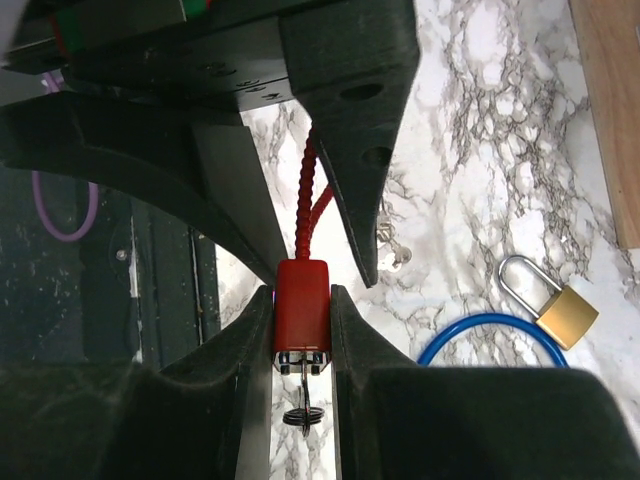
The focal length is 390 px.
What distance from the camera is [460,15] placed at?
490 mm

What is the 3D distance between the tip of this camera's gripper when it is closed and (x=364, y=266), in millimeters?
25

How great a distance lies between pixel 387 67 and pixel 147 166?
0.06 m

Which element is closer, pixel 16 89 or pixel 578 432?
pixel 578 432

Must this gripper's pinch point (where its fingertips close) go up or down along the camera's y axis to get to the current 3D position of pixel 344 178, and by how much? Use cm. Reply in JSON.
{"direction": "up", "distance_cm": 3.7}

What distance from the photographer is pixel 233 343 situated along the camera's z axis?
8.9 cm

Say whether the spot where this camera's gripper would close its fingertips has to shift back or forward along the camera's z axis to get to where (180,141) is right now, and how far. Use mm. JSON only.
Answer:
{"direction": "back", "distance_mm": 45}

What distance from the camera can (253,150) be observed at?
160 mm

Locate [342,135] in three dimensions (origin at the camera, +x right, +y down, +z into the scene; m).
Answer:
(0.004, -0.024, 0.089)

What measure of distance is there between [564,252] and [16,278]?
621mm

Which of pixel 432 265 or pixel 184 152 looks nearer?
pixel 184 152

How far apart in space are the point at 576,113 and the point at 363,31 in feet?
1.73

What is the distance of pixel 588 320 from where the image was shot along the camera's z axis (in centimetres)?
42.1

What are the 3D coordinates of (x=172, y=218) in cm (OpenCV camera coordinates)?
(-17.1, -2.7, 44.7)

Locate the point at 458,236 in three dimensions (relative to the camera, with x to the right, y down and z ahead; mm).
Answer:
(155, -6, 449)

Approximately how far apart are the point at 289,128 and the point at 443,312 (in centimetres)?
27.6

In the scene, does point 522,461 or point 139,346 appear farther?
point 139,346

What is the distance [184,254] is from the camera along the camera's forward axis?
1.449 feet

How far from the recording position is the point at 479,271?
0.44 metres

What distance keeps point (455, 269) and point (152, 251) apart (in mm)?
342

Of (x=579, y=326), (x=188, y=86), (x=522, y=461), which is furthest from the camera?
(x=579, y=326)

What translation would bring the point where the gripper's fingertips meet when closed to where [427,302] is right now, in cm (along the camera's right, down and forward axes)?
(12.3, 4.8, 28.8)

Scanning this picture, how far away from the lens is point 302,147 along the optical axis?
18.13 inches

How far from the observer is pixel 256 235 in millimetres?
145

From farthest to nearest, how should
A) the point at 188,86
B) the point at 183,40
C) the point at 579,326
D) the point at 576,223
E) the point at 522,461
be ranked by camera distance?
the point at 576,223, the point at 579,326, the point at 188,86, the point at 183,40, the point at 522,461

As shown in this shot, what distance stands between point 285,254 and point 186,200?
7.0cm

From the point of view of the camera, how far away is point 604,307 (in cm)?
44.0
